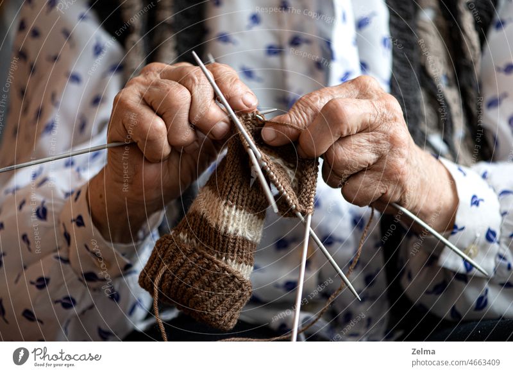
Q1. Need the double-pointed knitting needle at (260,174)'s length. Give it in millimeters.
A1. 173 mm.

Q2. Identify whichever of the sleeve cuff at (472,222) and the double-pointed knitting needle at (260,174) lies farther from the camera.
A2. The sleeve cuff.

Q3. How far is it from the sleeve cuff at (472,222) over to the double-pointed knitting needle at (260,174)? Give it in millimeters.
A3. 180 mm.

